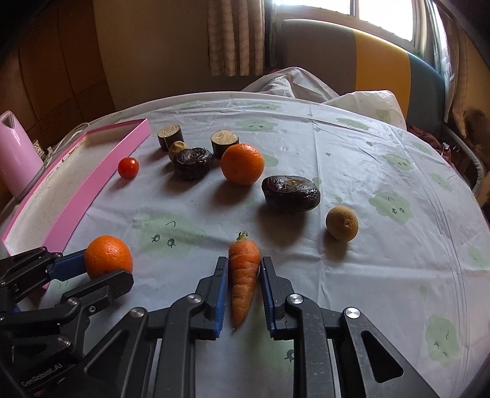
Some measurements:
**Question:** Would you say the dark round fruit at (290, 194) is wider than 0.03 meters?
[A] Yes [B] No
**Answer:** A

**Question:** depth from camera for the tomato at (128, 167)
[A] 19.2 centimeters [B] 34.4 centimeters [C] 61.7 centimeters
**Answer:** A

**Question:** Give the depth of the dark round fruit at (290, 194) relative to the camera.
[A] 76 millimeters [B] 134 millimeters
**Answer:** B

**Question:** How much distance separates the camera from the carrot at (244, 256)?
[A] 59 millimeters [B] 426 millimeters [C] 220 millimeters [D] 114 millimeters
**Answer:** D

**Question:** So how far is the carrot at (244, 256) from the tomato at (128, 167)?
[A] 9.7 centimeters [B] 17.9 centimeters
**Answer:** B

